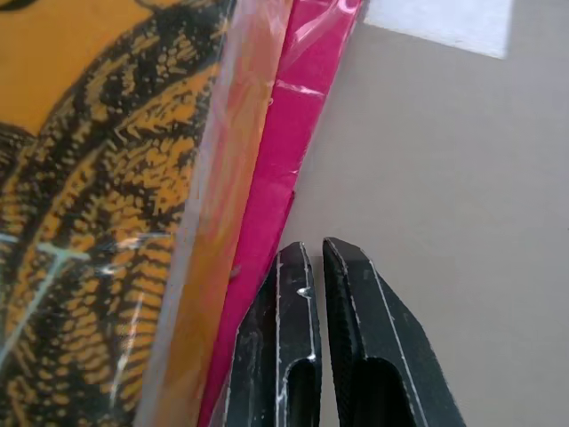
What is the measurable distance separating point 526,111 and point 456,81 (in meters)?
0.026

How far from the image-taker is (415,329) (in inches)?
2.61

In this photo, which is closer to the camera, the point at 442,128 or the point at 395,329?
the point at 395,329

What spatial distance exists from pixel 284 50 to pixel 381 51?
0.036 metres

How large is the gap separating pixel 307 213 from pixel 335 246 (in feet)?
0.092

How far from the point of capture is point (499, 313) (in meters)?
0.105

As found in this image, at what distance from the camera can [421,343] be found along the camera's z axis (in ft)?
0.215

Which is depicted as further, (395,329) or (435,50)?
(435,50)

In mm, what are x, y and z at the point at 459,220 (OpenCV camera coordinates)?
(57, 2, 111)

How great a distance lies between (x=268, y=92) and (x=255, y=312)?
0.060 metres

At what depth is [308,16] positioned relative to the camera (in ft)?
0.345

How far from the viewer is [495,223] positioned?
0.363ft

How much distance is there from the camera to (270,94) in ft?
0.327

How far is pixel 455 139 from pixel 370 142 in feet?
0.098

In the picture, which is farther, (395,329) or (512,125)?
(512,125)

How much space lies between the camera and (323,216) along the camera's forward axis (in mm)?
105

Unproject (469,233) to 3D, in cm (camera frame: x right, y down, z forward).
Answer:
(6.0, 0.6, 11.0)

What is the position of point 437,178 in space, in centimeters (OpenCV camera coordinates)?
(5.2, -1.1, 11.4)

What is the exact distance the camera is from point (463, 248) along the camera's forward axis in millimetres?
109

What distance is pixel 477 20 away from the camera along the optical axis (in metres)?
0.128

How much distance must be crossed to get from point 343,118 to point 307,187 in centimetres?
2.6
